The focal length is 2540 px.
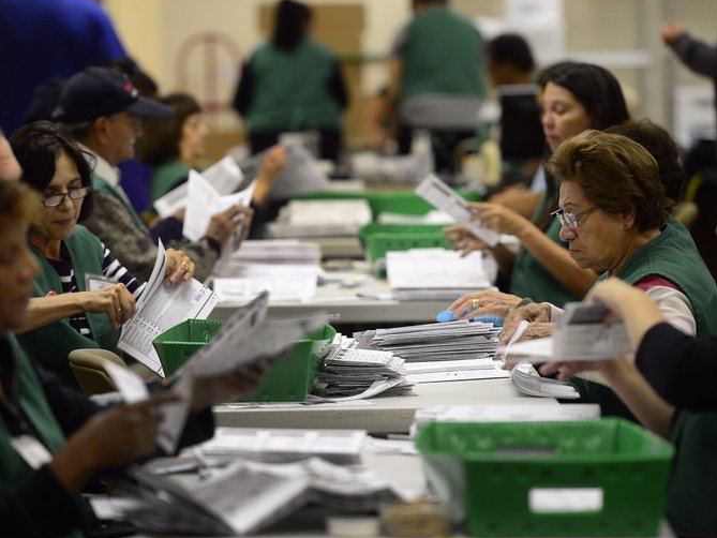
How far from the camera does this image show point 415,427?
459 centimetres

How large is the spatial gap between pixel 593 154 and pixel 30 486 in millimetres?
2239

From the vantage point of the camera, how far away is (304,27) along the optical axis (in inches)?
664

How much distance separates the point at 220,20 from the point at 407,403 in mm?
19489

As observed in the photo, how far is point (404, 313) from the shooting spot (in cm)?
737

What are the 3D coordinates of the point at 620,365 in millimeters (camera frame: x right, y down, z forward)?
(450, 167, 4363)

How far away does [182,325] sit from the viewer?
5.46 metres

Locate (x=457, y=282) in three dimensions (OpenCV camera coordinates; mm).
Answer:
(294, 40, 7559)

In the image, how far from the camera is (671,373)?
12.9ft

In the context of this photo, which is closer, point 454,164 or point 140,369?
point 140,369

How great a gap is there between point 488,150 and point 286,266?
7005mm

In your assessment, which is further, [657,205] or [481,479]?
[657,205]

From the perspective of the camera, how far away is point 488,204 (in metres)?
7.96

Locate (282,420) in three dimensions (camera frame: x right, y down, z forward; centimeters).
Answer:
(-15, 30, 495)

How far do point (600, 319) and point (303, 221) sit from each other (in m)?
5.96

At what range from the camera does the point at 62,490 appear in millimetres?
3535

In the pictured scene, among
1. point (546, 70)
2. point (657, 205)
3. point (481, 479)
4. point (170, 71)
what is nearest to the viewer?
point (481, 479)

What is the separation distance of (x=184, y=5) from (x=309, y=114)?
7.29 m

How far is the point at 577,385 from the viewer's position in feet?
17.3

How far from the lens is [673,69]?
2077 centimetres

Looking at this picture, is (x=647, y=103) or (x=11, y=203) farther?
(x=647, y=103)

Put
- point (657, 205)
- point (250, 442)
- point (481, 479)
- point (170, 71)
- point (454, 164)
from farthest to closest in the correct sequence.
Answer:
point (170, 71) → point (454, 164) → point (657, 205) → point (250, 442) → point (481, 479)

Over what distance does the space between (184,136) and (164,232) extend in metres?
1.94
